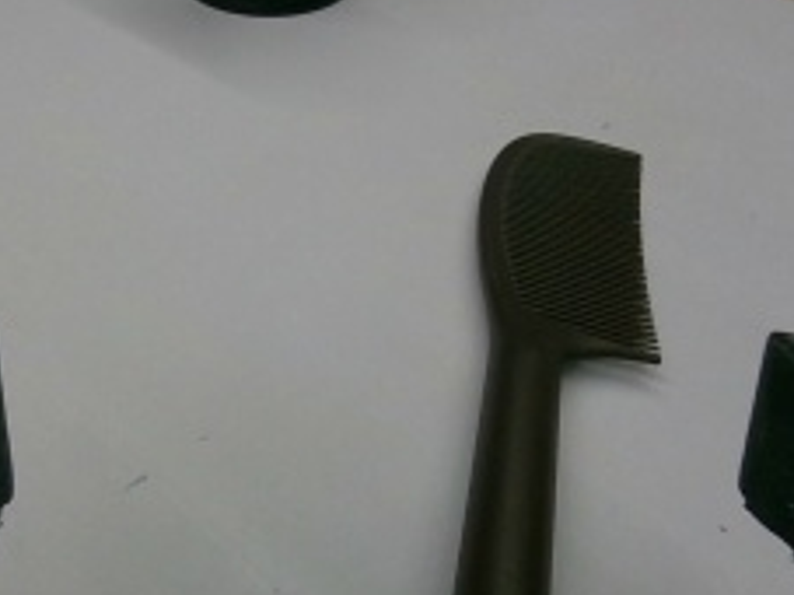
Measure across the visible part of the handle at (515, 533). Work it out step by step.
Actual span ≈ 1.9 cm
Edges: (463, 530), (550, 535)
Span in pixels = √((550 − 463)² + (535 − 530)²) = 87 px
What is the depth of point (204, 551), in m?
0.168
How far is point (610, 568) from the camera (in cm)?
16.8
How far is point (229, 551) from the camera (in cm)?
16.8
